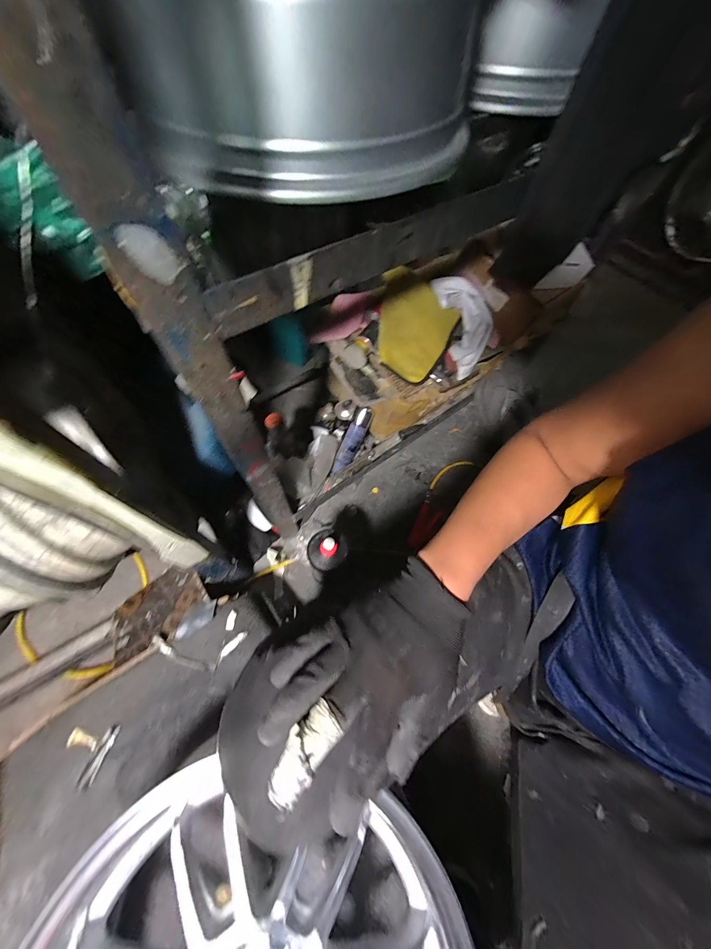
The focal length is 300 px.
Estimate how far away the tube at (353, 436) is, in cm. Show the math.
Endpoints: (368, 407), (334, 474)
True size: about 19.8 cm
Apparent size = sqrt((368 - 334)^2 + (474 - 407)^2) = 75 px
Depth = focal length * true size / apparent size = 300 * 19.8 / 75 = 79.2 cm
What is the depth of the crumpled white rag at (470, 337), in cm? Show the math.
Endpoints: (445, 277), (468, 377)
True size: about 21.2 cm
Apparent size = sqrt((468 - 445)^2 + (377 - 277)^2) = 103 px
Depth = focal length * true size / apparent size = 300 * 21.2 / 103 = 61.7 cm
